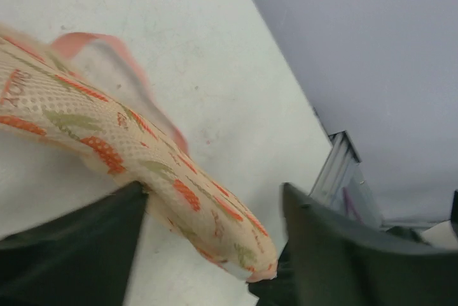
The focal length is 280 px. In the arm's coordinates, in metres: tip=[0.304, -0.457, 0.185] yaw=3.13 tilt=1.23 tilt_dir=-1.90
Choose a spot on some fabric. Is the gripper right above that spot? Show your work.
Fabric: at (21, 92)
Going straight down, the gripper lands at: (193, 190)
Error right in the picture ~ -0.088 m
Error up in the picture ~ 0.036 m
Picture right, in the arm's axes = (cos(yaw), sin(yaw)) = (cos(3.13), sin(3.13)) = (-1.000, 0.012)
Picture up, in the arm's axes = (-sin(yaw), cos(yaw)) = (-0.012, -1.000)
Move = error right * picture right + error up * picture up = -0.088 * (-1.000, 0.012) + 0.036 * (-0.012, -1.000) = (0.088, -0.037) m
Goal = tip + move = (0.304, -0.457) + (0.088, -0.037) = (0.392, -0.494) m
Length of the move = sqrt(0.088**2 + (-0.037)**2) = 0.095 m
Lined up (within 0.02 m)? 0.095 >= 0.02, so no
